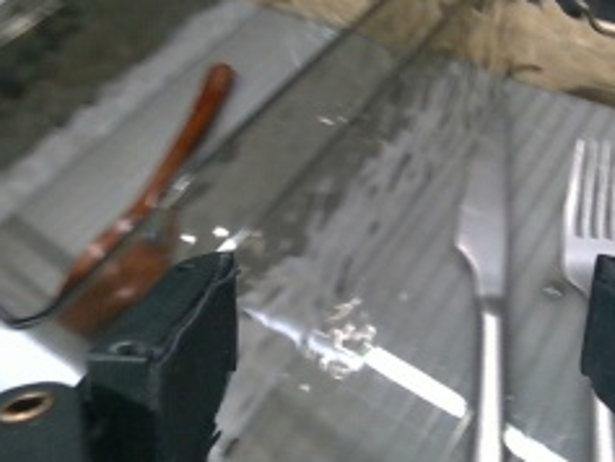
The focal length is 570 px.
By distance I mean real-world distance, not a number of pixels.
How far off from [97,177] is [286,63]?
12.8 cm

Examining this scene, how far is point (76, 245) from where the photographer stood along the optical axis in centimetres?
28.8

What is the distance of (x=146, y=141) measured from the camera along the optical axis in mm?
325

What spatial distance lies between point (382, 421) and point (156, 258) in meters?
0.10

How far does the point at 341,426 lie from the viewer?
0.670ft

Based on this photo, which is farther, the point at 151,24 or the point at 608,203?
the point at 151,24

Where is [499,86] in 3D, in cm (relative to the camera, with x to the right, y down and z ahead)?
(10.2, -7.6, 29.3)

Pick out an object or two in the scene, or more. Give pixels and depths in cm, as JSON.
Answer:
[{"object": "silver metal table knife", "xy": [491, 349], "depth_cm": 20.7}, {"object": "silver metal fork", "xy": [590, 211], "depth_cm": 23.5}]

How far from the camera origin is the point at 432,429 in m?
0.20

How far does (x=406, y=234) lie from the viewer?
0.25 metres

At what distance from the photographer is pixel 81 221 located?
11.68 inches

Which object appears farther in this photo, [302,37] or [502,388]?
[302,37]

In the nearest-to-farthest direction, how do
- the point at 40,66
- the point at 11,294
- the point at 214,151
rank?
the point at 214,151 < the point at 11,294 < the point at 40,66

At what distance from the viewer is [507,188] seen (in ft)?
0.82

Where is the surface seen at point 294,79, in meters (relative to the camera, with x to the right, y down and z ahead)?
(-0.004, -0.055, 0.209)

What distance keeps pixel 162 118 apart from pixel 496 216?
0.20 m

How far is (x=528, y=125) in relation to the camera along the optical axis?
10.77 inches

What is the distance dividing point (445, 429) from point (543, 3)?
20.7 centimetres
